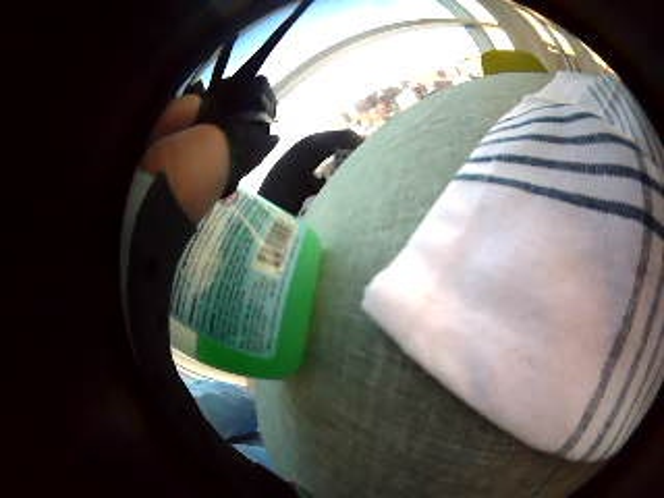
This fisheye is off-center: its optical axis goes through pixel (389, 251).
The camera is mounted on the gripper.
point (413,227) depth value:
8.6 centimetres
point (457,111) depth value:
12.0 centimetres
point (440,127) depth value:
12.0 centimetres
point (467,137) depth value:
9.5 centimetres
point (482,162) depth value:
6.9 centimetres
